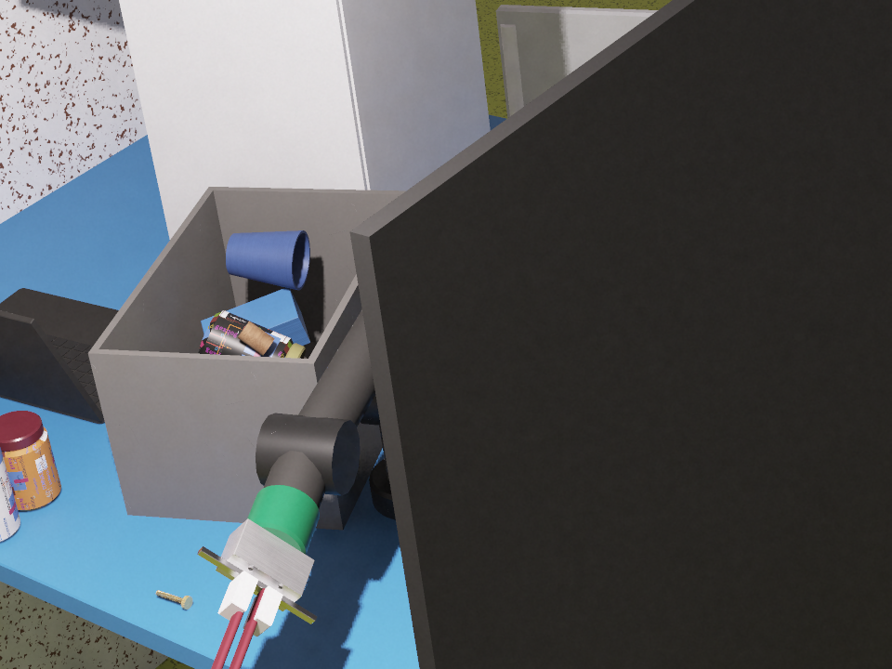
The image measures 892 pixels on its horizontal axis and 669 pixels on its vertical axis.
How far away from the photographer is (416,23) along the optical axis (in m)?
2.606

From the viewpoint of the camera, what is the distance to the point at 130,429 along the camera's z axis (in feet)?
7.505

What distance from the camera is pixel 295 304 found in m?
2.430

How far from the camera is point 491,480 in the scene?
73.89 inches

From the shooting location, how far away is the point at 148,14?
248.2cm

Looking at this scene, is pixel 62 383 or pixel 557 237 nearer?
pixel 557 237

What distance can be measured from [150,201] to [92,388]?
0.518 metres

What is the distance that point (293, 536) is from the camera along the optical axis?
195.3cm

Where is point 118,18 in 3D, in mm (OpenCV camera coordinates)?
(-492, -476, 3107)

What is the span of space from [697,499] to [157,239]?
102.0 cm

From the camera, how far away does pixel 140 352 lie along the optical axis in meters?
2.232

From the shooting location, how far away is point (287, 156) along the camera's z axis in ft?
8.278

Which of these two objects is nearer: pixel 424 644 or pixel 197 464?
pixel 424 644

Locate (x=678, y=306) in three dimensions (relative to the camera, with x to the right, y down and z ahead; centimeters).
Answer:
(23.5, -2.9, 208.4)

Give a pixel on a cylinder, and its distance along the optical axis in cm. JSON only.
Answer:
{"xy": [255, 338], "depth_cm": 230.9}

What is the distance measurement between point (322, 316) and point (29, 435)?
433 mm

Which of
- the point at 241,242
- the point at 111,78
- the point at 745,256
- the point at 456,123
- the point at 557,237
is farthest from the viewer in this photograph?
the point at 111,78

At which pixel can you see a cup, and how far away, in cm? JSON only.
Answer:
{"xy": [270, 257], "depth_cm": 240.7}

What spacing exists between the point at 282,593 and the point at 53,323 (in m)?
0.901
